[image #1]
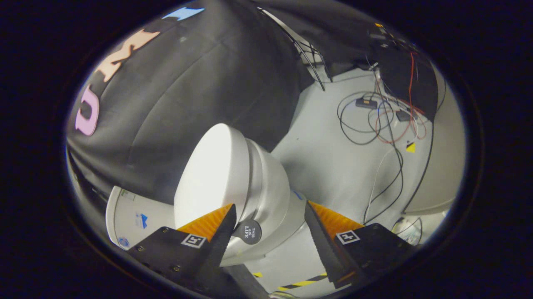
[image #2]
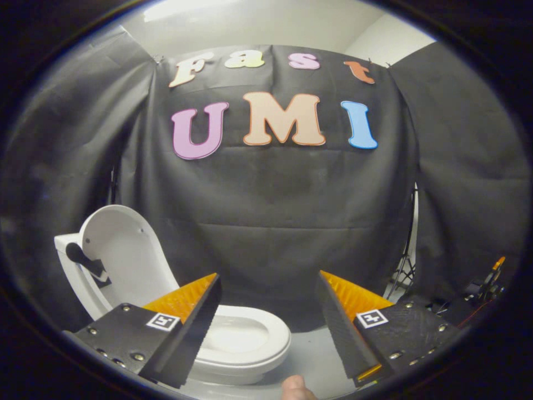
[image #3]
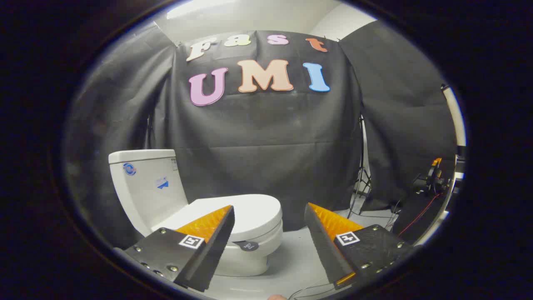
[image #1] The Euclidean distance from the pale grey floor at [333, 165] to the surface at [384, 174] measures 240 mm.
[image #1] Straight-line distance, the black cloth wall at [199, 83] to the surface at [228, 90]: 147 mm.
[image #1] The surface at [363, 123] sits 536 mm from the camera.
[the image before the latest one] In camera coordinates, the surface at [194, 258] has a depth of 783 mm.
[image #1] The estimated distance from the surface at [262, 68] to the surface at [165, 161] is 766 mm.
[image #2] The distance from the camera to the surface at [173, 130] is 822 mm.
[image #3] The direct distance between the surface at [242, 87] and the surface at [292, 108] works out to 380 mm.
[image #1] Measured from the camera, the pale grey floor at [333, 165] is 563 mm away.
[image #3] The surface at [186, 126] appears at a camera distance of 810 mm.
